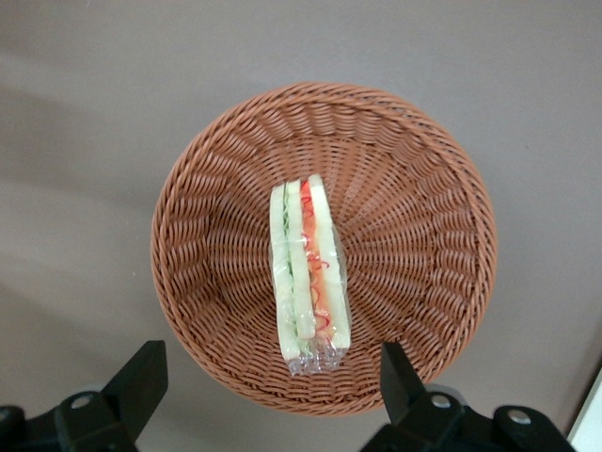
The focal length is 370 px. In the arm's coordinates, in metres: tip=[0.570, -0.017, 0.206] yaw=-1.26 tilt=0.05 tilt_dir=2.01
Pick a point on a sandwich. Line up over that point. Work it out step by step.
Sandwich: at (308, 273)
Where the gripper would land: (292, 280)
Gap right in the picture ≈ 0.012 m
Gap up in the picture ≈ 0.004 m
Picture right, in the arm's axes = (cos(yaw), sin(yaw)) = (cos(-1.26), sin(-1.26)) = (0.306, -0.952)
Picture up, in the arm's axes = (-sin(yaw), cos(yaw)) = (0.952, 0.306)
Move = gap right × picture right + gap up × picture up = 0.012 × (0.306, -0.952) + 0.004 × (0.952, 0.306) = (0.007, -0.010) m
New position = tip + move = (0.570, -0.017) + (0.007, -0.010) = (0.577, -0.027) m
Distance to move = √(0.007² + (-0.010)²) = 0.012 m
Lined up before moving (within 0.02 m)? 0.012 < 0.02, so yes
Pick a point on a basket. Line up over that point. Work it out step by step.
Basket: at (216, 188)
Where the gripper would land: (292, 280)
Gap right in the picture ≈ -0.075 m
Gap up in the picture ≈ 0.061 m
Picture right, in the arm's axes = (cos(yaw), sin(yaw)) = (cos(-1.26), sin(-1.26)) = (0.306, -0.952)
Picture up, in the arm's axes = (-sin(yaw), cos(yaw)) = (0.952, 0.306)
Move = gap right × picture right + gap up × picture up = -0.075 × (0.306, -0.952) + 0.061 × (0.952, 0.306) = (0.035, 0.090) m
New position = tip + move = (0.570, -0.017) + (0.035, 0.090) = (0.605, 0.073) m
Distance to move = √(0.035² + 0.090²) = 0.097 m
Lined up before moving (within 0.02 m)? 0.097 ≥ 0.02, so no
